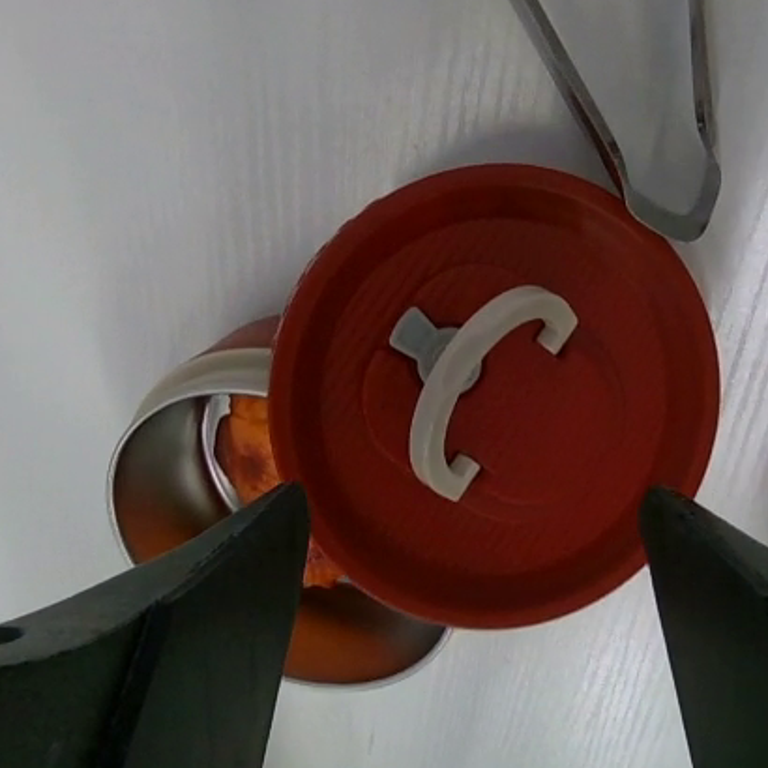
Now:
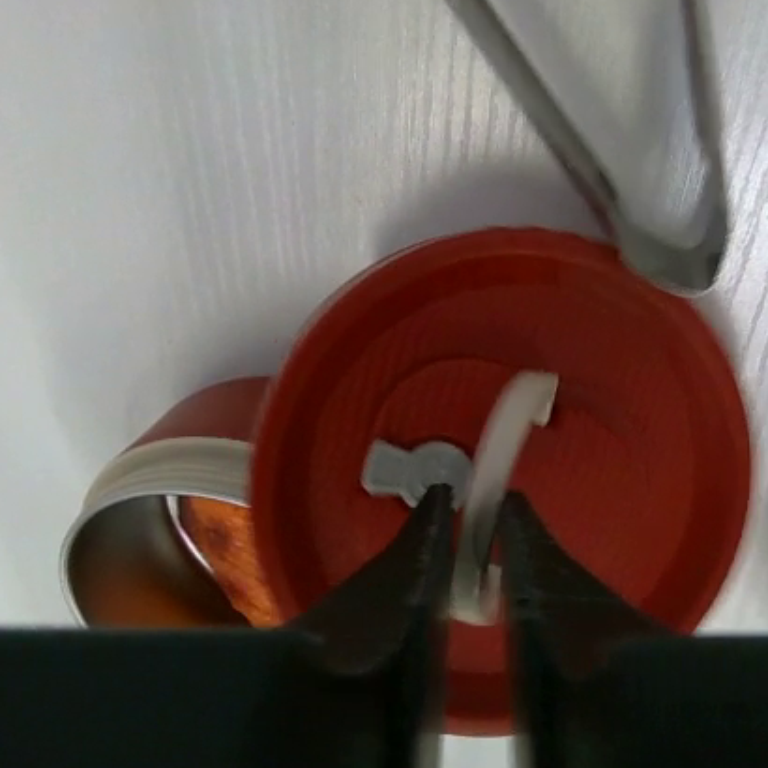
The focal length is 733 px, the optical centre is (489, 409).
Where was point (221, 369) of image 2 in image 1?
[268, 306]
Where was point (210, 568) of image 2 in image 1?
[239, 493]
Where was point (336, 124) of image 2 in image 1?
[399, 80]
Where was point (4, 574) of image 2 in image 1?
[25, 515]
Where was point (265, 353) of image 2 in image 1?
hidden
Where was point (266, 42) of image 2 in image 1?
[347, 5]
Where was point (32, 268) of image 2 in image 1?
[105, 204]
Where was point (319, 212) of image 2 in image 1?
[375, 159]
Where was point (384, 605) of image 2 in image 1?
on the gripper
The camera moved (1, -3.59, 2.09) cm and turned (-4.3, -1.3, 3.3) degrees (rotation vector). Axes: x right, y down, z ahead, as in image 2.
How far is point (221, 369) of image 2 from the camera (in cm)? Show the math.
Same point in image 1: (268, 306)
Lens distortion: small
Corrected for the turn = (268, 306) rotated by (4.3, 1.3, -3.3) degrees = (276, 263)
Parallax in y = 263 - 369 = -106 px
Pixels from centre = 263 - 409 = -146 px
Depth = (focal length * move down - pixels from centre * move ahead) / parallax = (733 * (-3.59) - (-146) * 2.09) / (-106) = (-2631.47 - (-305.14)) / (-106) = -2326.33 / (-106) = 21.9 cm
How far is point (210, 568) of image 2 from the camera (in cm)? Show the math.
Same point in image 1: (239, 493)
Lens distortion: small
Corrected for the turn = (239, 493) rotated by (4.3, 1.3, -3.3) degrees = (263, 451)
Parallax in y = 451 - 568 = -117 px
Pixels from centre = 451 - 409 = 42 px
Depth = (focal length * move down - pixels from centre * move ahead) / parallax = (733 * (-3.59) - 42 * 2.09) / (-117) = (-2631.47 - 87.78) / (-117) = -2719.25 / (-117) = 23.2 cm
